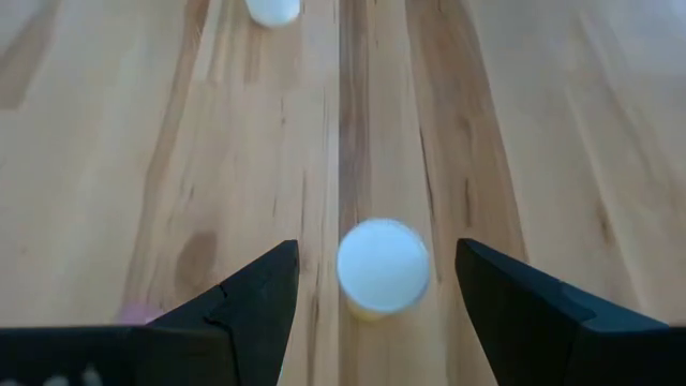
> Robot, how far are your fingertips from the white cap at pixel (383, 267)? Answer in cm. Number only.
1.2
